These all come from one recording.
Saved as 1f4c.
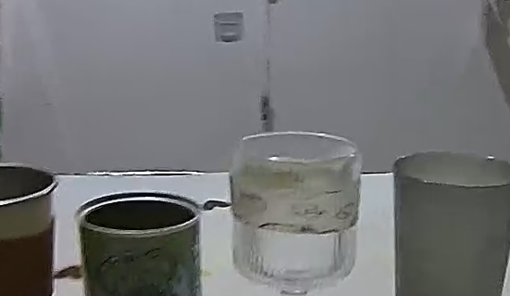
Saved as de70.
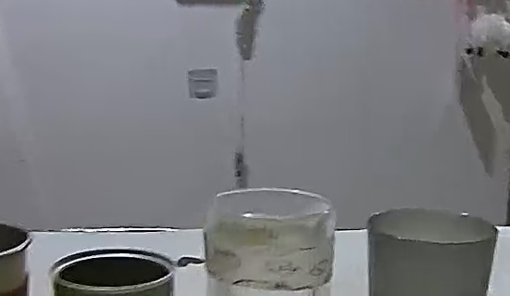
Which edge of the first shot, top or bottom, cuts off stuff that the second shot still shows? top
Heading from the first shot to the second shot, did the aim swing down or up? up
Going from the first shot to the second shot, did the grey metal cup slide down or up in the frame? down
